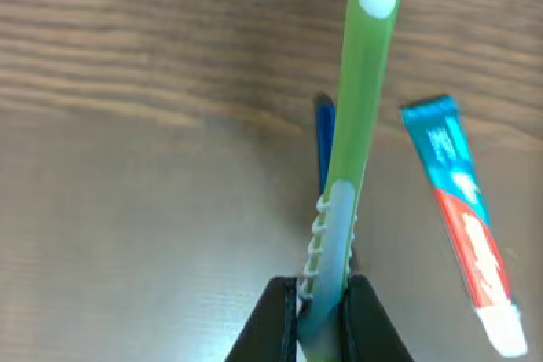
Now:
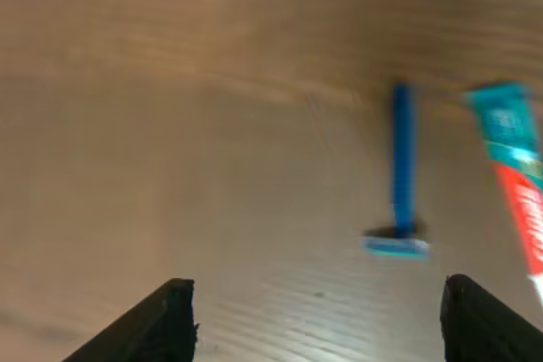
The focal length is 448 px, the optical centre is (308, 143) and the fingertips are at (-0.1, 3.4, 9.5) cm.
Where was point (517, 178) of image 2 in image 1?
[459, 206]
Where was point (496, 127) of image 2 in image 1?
[435, 149]
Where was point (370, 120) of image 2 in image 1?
[284, 144]
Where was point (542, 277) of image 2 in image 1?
[486, 310]
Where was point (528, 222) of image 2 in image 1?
[473, 252]
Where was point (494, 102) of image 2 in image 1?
[431, 121]
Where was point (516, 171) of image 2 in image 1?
[457, 198]
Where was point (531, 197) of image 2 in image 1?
[474, 226]
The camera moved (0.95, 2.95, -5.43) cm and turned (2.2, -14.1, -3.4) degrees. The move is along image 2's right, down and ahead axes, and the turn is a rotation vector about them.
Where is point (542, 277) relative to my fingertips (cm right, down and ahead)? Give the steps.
In image 1: (486, 310)
Lens distortion: small
With the camera's turn undone = (486, 310) rotated by (-2.2, 14.1, 3.4) degrees = (622, 371)
Disparity in y = 371 − 277 = 94 px
Pixels from centre = 371 − 143 = 228 px
Depth = (focal length × move down − pixels from centre × move ahead) ÷ disparity = (448 × 2.95 − 228 × (-5.43)) ÷ 94 = (1321.6 − (-1238.04)) ÷ 94 = 2559.64 ÷ 94 = 27.2 cm
Right of the camera = (x − centre x) × depth ÷ focal length = (542 − 308) × 27.2 ÷ 448 = 14.2 cm
Down from the camera = (y − centre y) × depth ÷ focal length = (277 − 143) × 27.2 ÷ 448 = 8.1 cm
Offset = (right, down, depth) − fingertips = (14.2, 8.1, 27.2) − (-0.1, 3.4, 9.5) = (14.3, 4.7, 17.7) cm
Between the fingers? no
